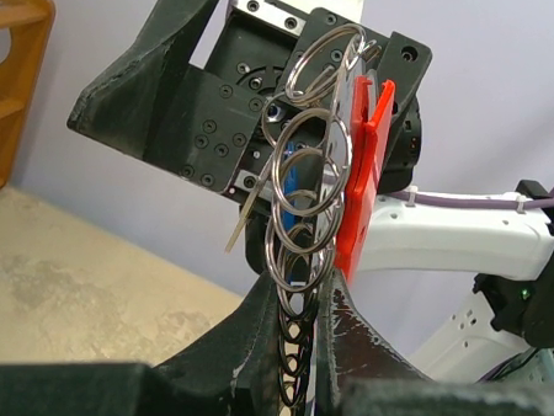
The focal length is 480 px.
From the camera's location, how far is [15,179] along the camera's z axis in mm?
825

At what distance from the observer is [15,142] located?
0.71 metres

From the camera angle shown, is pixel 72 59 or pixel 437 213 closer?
pixel 437 213

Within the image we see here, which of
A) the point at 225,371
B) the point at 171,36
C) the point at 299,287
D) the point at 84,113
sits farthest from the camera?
the point at 171,36

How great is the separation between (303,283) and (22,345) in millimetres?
565

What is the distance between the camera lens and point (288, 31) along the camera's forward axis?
233 mm

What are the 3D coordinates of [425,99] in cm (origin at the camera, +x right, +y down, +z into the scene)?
(22.3, -16.4, 69.8)

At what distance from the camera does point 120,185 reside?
0.79 metres

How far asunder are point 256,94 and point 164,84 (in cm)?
5.0

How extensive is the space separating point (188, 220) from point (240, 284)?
14.6 cm

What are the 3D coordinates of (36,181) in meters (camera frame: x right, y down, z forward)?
(-0.389, -0.044, 0.818)

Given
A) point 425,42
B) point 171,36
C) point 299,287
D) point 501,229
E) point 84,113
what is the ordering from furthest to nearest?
point 425,42
point 501,229
point 171,36
point 84,113
point 299,287

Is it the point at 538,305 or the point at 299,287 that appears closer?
the point at 299,287

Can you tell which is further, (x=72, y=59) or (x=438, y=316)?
(x=438, y=316)

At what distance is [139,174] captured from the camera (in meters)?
0.78

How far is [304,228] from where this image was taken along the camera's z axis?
135 mm

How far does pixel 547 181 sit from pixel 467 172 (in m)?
0.14

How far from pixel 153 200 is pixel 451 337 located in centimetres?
51.7

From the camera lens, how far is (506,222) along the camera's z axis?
36.4cm

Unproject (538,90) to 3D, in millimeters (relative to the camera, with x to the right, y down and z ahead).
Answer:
(388, -175, 668)

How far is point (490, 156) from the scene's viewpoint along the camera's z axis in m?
0.72

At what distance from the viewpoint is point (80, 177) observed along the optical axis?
2.626 feet

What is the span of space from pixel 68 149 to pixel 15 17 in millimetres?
251
